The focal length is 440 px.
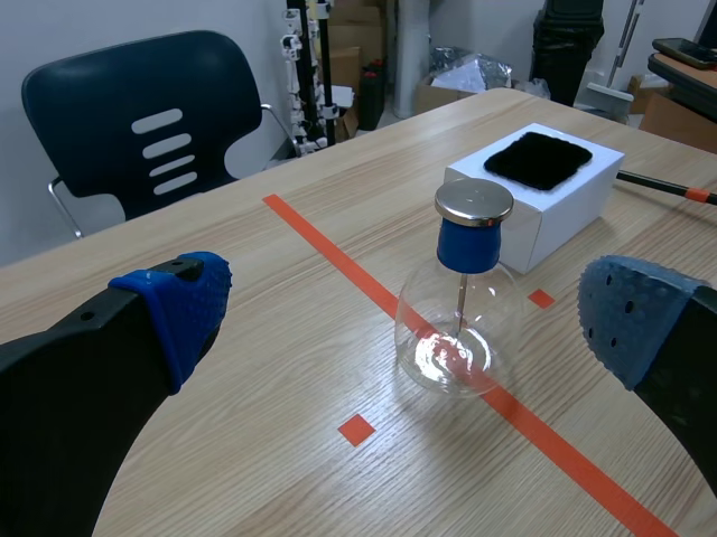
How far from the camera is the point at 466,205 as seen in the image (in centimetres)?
25.7

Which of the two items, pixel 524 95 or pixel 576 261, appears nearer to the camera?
pixel 576 261

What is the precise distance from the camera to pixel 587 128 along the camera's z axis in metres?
0.68

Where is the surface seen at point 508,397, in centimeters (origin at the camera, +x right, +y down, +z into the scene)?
(11.1, 9.3, 33.5)

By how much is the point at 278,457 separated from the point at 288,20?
1792 millimetres

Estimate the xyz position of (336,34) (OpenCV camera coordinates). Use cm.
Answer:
(-13.8, -130.5, 235.3)

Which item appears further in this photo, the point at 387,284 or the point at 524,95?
the point at 524,95

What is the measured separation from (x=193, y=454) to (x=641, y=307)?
30.6cm

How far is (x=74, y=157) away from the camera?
0.81 m

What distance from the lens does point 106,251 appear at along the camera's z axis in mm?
485

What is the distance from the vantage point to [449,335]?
297 millimetres

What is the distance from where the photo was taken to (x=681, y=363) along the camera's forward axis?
0.267ft

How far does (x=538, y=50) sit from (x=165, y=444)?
2554 millimetres

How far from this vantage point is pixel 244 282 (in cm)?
44.1

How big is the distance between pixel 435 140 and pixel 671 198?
31.8 centimetres

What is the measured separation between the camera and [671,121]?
0.87m

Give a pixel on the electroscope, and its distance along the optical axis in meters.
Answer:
(462, 303), 0.282 meters

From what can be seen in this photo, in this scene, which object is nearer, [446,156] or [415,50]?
[446,156]
